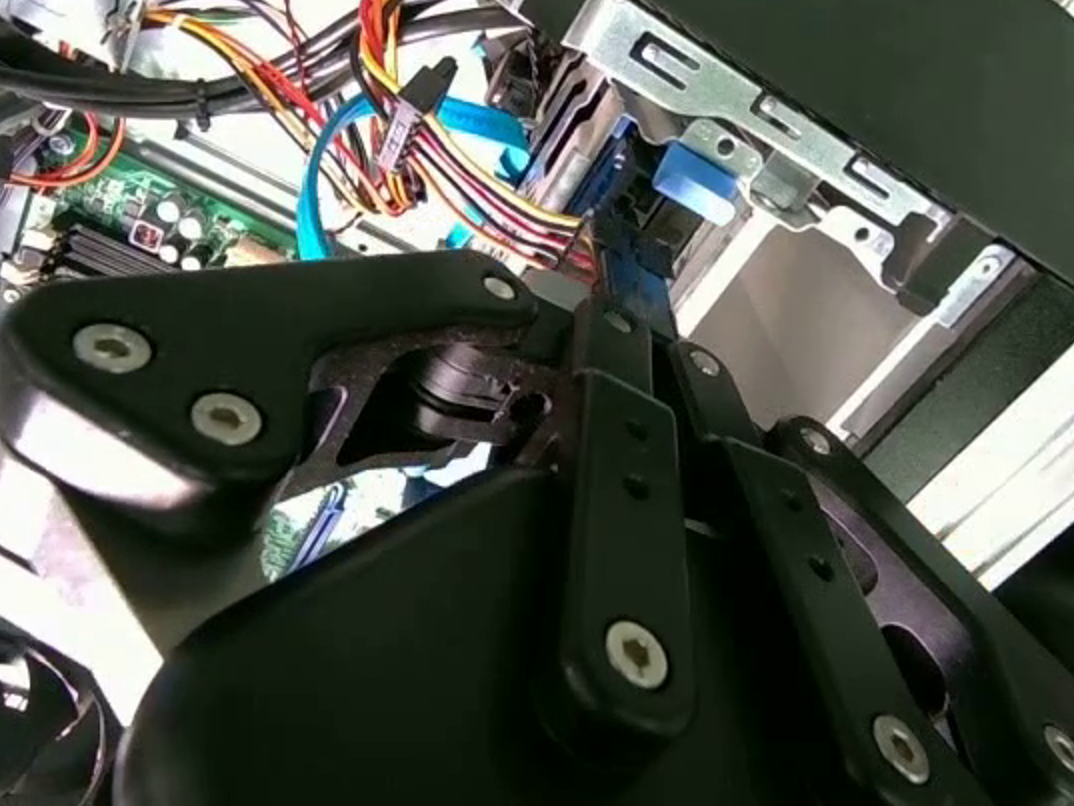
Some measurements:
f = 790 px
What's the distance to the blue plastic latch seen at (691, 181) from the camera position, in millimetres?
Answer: 155 mm
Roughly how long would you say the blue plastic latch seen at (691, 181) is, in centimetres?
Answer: 1.7 cm
